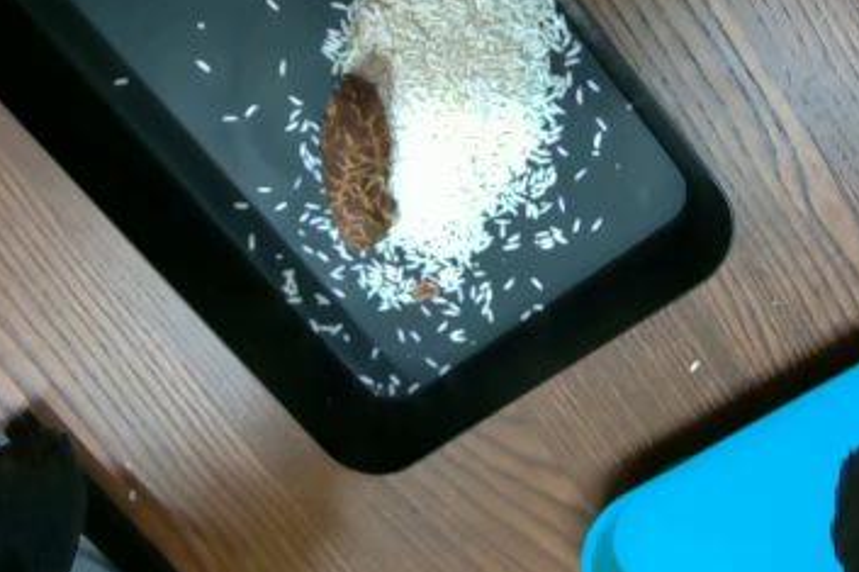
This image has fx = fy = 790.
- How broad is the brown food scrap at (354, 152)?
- 25 millimeters
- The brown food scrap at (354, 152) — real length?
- 67 millimeters
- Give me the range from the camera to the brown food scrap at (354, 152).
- 293 millimeters
